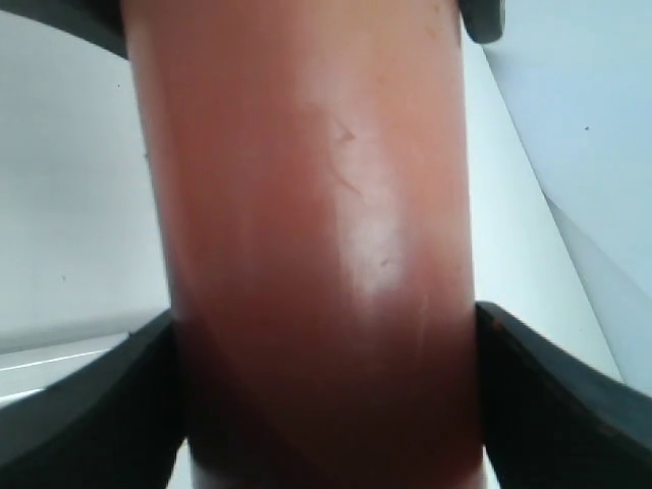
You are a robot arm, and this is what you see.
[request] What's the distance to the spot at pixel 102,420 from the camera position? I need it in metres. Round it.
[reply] I'd estimate 0.08 metres.
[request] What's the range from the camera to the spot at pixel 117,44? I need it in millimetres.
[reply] Approximately 108 millimetres.
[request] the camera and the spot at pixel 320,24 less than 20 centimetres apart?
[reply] Yes
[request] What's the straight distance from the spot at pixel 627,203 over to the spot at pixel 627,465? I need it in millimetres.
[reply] Estimated: 443 millimetres.
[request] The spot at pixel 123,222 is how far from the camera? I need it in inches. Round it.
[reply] That's 11 inches.
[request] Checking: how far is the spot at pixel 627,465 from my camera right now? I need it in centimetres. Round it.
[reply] The depth is 7 centimetres.
